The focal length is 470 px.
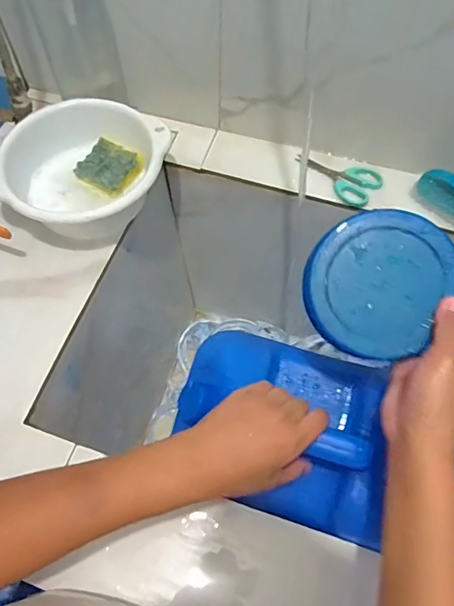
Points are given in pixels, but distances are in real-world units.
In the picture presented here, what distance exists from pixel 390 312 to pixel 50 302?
0.400 meters

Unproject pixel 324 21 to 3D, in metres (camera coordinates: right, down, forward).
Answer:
(0.112, -0.326, 0.554)

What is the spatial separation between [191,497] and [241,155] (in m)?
0.501

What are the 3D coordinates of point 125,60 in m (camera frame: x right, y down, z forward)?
(-0.143, -0.340, 0.655)

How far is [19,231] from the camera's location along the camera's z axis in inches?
24.54

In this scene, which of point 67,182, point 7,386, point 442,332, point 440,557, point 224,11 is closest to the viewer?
point 440,557

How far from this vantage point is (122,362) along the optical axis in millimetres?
900

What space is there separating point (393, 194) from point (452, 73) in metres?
0.156

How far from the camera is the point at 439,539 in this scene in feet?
1.024

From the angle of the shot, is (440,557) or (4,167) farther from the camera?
(4,167)

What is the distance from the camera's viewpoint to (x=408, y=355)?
37.5cm

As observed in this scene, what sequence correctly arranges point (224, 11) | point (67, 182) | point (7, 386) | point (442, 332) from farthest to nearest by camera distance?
point (67, 182) > point (224, 11) > point (7, 386) > point (442, 332)

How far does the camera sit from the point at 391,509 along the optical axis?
0.339 m

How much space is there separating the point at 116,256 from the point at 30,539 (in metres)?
0.382

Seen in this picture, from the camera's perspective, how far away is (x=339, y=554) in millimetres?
445

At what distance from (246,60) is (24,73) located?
37.3 cm

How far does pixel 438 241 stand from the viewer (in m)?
0.375

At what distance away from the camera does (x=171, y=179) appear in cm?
71.2

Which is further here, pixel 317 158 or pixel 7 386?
pixel 317 158

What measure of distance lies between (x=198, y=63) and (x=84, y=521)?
0.578m

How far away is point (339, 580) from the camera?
0.437 metres

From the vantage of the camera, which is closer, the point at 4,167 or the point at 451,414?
the point at 451,414

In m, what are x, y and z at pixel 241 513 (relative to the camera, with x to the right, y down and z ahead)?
(0.014, 0.216, 0.474)
